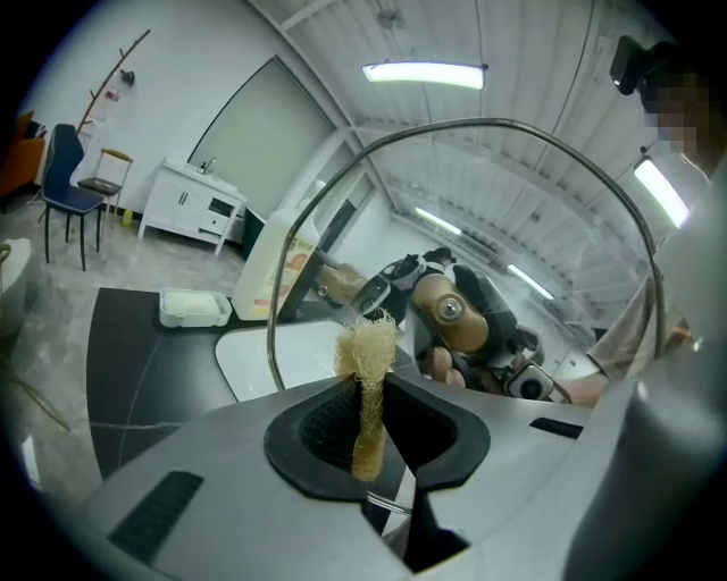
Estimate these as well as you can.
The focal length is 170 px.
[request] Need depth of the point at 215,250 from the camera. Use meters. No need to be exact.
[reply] 1.69 m
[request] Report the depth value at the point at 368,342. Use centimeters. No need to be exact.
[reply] 9 cm
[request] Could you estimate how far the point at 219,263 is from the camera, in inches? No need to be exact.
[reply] 64 in
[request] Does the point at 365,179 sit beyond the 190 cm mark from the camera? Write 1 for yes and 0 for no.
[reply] 1
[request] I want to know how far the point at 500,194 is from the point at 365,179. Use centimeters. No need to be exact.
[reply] 290 cm
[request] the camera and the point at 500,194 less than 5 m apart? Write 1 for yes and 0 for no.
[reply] 1
